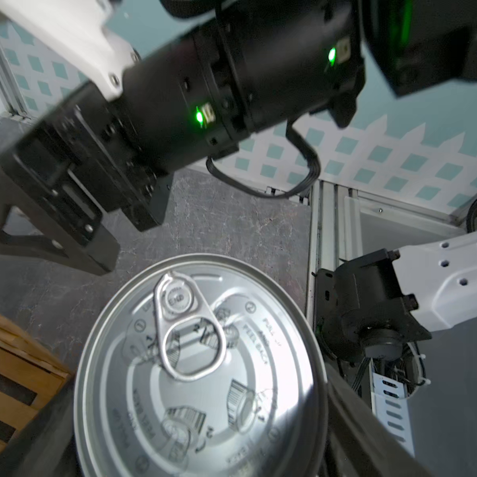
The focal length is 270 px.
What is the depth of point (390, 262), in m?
0.26
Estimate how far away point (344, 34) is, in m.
0.11
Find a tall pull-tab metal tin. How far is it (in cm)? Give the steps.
Pixel: (232, 423)
Edges: (79, 365), (322, 365)
Size in pixels = 322 - 79 = 243 px
Real size ≈ 7.7 cm
Depth = focal length · real size / size in pixels = 270 · 7.7 / 243 = 8.6 cm
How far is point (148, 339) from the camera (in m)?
0.09
